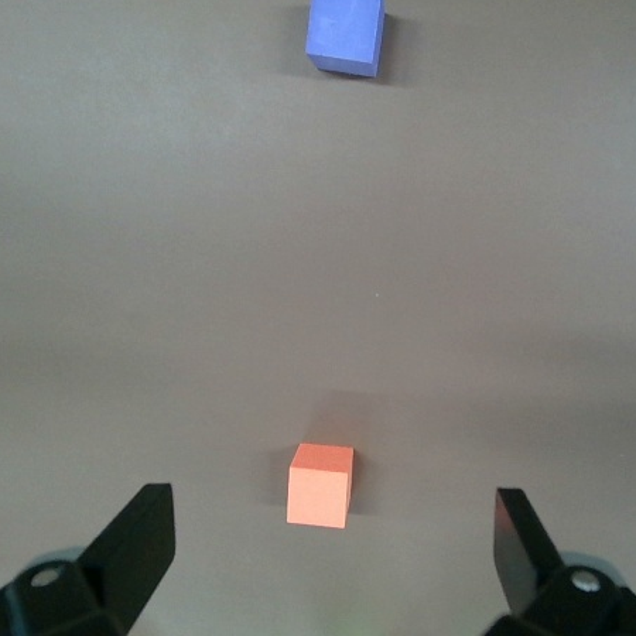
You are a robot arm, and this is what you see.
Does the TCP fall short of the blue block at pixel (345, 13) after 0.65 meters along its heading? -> No.
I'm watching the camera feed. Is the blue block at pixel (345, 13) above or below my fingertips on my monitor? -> Above.
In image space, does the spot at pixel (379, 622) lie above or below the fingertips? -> Below.
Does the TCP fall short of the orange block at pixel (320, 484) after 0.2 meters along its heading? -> Yes.
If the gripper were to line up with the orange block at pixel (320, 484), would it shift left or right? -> Left.
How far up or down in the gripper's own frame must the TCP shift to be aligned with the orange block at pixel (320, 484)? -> 0.175 meters down.
